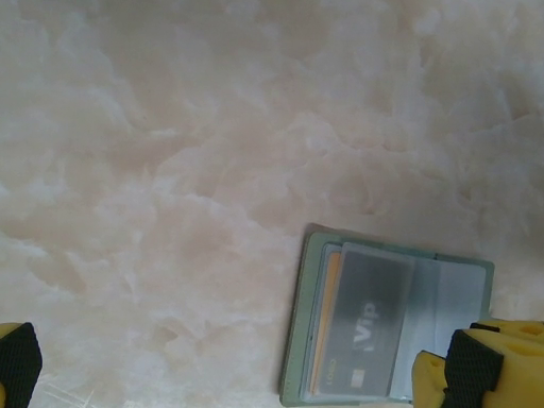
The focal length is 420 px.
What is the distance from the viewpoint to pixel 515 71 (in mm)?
327

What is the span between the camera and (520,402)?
76 millimetres

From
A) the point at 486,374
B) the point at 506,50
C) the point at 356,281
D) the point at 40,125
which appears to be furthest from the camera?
the point at 506,50

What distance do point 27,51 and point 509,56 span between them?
326 mm

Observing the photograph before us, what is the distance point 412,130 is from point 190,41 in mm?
158

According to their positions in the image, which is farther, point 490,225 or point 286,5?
point 490,225

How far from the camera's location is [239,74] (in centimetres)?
23.3

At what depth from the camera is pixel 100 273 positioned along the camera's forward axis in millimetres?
206

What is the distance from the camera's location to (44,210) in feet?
0.634

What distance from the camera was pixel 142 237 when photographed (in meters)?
0.214

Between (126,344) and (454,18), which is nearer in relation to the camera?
(126,344)

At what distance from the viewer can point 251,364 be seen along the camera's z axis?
0.244m

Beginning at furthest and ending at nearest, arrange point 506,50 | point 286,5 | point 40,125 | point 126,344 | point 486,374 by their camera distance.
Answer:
1. point 506,50
2. point 286,5
3. point 126,344
4. point 40,125
5. point 486,374

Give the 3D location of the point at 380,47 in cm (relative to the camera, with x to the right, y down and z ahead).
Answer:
(7.0, -10.1, 27.3)

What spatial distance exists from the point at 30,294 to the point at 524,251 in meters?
0.345

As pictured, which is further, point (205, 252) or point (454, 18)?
point (454, 18)

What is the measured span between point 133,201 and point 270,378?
0.132 m

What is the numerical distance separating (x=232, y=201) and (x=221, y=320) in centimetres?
6.7

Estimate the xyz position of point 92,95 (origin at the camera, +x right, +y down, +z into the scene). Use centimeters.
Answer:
(-8.9, -5.4, 20.0)

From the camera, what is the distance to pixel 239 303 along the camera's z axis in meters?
0.240

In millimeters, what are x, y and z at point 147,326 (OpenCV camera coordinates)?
(-66, 65, 218)

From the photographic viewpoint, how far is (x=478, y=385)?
0.087 m

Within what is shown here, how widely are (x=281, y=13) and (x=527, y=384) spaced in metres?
0.223
